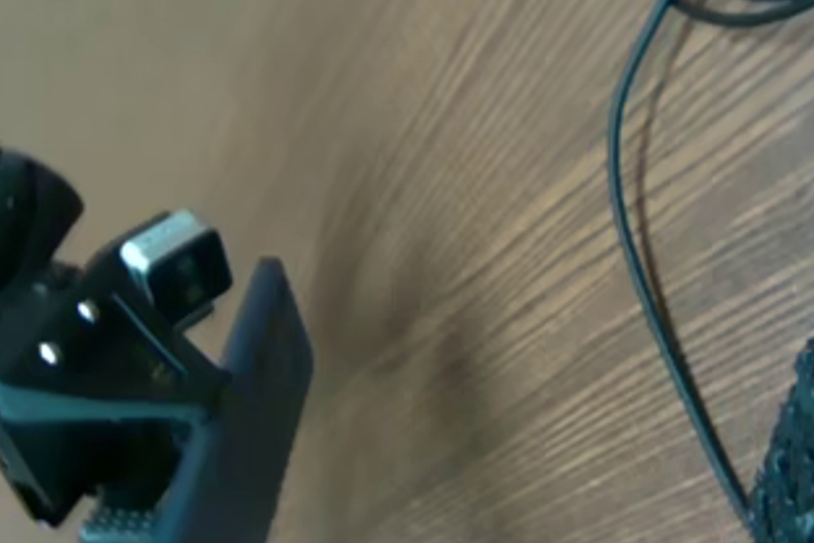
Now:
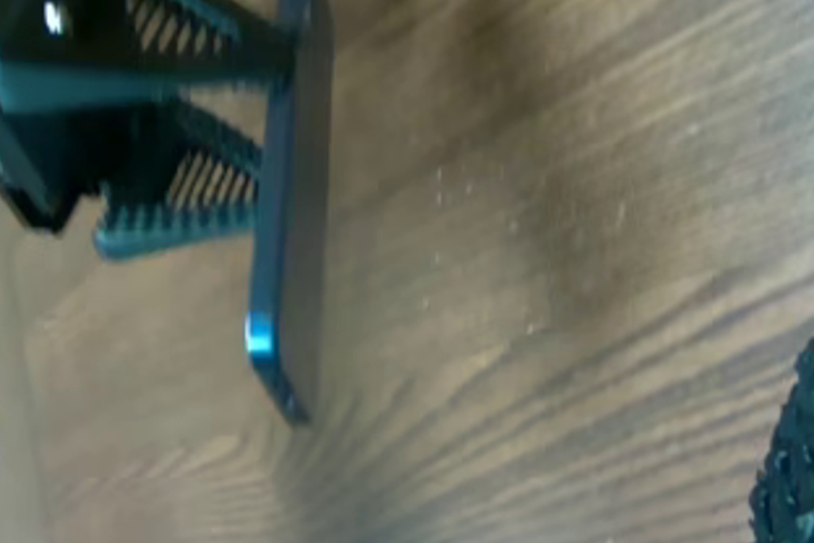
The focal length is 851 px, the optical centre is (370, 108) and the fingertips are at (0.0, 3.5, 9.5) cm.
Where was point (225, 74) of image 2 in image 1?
[173, 404]
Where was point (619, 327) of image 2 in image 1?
out of view
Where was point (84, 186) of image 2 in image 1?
[87, 487]
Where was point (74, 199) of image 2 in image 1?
[76, 498]
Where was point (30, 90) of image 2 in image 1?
[25, 406]
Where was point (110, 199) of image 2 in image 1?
[102, 501]
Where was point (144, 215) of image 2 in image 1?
[120, 519]
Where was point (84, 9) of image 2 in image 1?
[77, 345]
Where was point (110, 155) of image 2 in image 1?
[112, 462]
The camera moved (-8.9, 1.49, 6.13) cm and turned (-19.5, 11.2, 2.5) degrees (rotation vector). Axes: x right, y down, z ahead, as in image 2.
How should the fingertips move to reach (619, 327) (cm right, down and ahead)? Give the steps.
Same point in image 1: out of view, so can't triangulate
Estimated depth ≈ 31.4 cm
Right of the camera = (x - centre x) * depth / focal length = (619 - 370) * 31.4 / 851 = 9.2 cm
Down from the camera = (y - centre y) * depth / focal length = (327 - 108) * 31.4 / 851 = 8.1 cm
Offset = (right, down, depth) - fingertips = (9.2, 8.1, 31.4) - (0.0, 3.5, 9.5) = (9.2, 4.6, 21.9) cm
Between the fingers? no
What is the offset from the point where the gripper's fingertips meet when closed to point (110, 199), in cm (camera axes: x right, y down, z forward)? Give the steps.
Same point in image 1: (102, 501)
Lens distortion: small
With the camera's turn undone = (102, 501) rotated by (19.5, -11.2, -2.5) degrees = (-48, 217)
Parallax in x = -48 - 110 = -158 px
Pixels from centre = -48 - 370 = -418 px
Depth = (focal length * move right - pixels from centre * move ahead) / parallax = (851 * (-8.9) - (-418) * 6.13) / (-158) = (-7573.9 - (-2562.34)) / (-158) = -5011.56 / (-158) = 31.7 cm
Right of the camera = (x - centre x) * depth / focal length = (110 - 370) * 31.7 / 851 = -9.7 cm
Down from the camera = (y - centre y) * depth / focal length = (199 - 108) * 31.7 / 851 = 3.4 cm
Offset = (right, down, depth) - fingertips = (-9.7, 3.4, 31.7) - (0.0, 3.5, 9.5) = (-9.7, -0.1, 22.2) cm
Between the fingers? no
